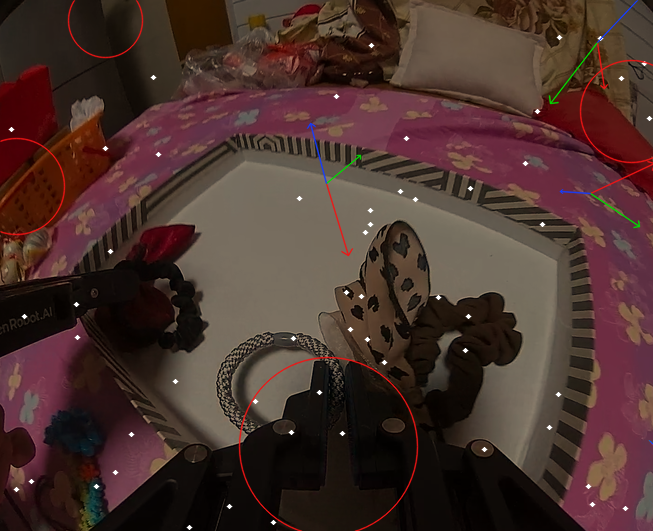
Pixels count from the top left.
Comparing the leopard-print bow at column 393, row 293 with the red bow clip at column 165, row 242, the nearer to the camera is the leopard-print bow.
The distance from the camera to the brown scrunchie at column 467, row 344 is 11.2 cm.
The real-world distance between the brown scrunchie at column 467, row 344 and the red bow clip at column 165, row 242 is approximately 21.2 cm.
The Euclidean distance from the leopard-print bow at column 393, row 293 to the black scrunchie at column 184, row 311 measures 12.4 cm.
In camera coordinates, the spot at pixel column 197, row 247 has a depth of 21.1 cm.
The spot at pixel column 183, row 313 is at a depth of 15.8 cm.
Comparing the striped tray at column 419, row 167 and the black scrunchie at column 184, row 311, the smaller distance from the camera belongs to the black scrunchie.
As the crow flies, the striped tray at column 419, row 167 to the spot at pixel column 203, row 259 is 17.5 cm.
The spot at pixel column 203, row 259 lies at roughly 20.0 cm from the camera.
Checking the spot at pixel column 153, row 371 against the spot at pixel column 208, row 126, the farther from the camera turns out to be the spot at pixel column 208, row 126.
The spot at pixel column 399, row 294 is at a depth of 11.3 cm.
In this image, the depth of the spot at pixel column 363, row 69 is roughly 62.1 cm.
